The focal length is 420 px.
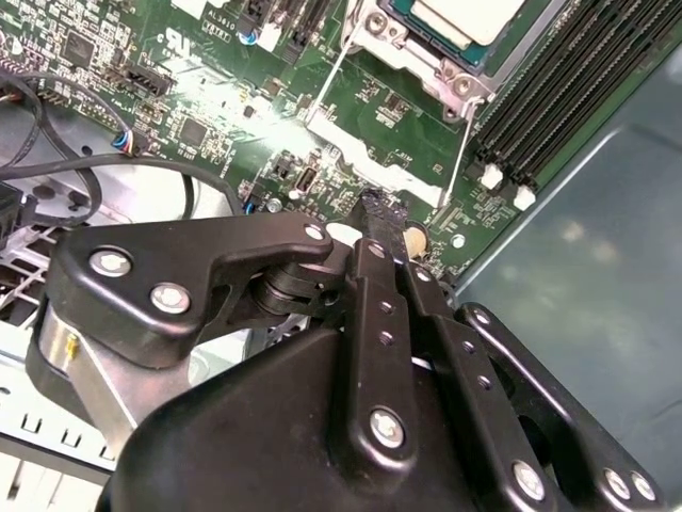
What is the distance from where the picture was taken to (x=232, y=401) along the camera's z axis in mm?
61

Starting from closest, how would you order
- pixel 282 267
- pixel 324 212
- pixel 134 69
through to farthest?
pixel 282 267, pixel 134 69, pixel 324 212

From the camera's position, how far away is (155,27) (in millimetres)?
182

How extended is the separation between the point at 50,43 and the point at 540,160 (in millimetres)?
231

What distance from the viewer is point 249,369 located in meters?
0.07

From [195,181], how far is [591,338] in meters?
0.20

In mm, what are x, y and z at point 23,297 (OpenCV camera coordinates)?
(-141, 19, 187)

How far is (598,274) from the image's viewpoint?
6.35 inches

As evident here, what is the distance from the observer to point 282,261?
0.341 feet

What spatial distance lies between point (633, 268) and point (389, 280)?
0.324 ft

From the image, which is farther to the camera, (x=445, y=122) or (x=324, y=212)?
(x=324, y=212)

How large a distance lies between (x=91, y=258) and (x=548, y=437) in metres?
0.10

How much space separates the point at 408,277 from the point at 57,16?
7.43 inches

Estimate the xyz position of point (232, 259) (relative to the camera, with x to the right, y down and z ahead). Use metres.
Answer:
(-0.023, 0.001, 0.090)

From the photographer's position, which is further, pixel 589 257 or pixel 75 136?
pixel 75 136

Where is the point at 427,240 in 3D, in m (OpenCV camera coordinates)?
(0.047, -0.007, 0.227)

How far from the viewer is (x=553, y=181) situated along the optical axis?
8.25 inches

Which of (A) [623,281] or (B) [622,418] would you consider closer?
(B) [622,418]

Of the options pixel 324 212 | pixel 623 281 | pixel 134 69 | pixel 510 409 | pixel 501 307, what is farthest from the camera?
pixel 324 212

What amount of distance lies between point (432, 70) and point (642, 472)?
15.8 centimetres

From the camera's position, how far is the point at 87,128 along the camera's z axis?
0.716ft

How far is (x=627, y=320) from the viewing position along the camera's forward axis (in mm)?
142

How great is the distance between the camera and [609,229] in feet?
0.55
